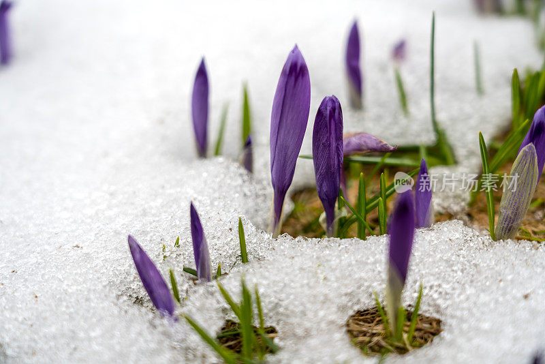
[request] Find the depth of the surface at 65,238. [cm] Roughly is fine. Digits only.
[reply] 32
[request] Can you tell if the clump of grass in soil at 379,336 is more than 50 centimetres away from the camera?
[reply] No.
[request] What's the distance from my viewpoint to the green grass blade at 488,190, in cm? Roughly is fine. Digits only.
[reply] 31
